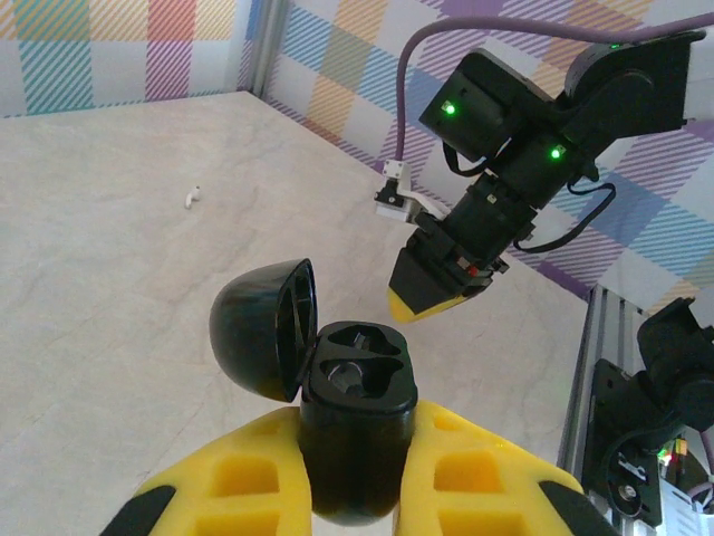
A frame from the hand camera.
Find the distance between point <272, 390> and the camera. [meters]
Estimated at 0.075 meters.

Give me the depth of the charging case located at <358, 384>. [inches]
It's 3.3 inches away.

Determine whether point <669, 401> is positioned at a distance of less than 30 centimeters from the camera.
no

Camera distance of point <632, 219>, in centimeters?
Its depth is about 66.3 centimeters.

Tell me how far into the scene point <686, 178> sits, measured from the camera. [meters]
0.610 meters from the camera.

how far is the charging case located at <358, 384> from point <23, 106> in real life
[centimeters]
~66.0 centimeters

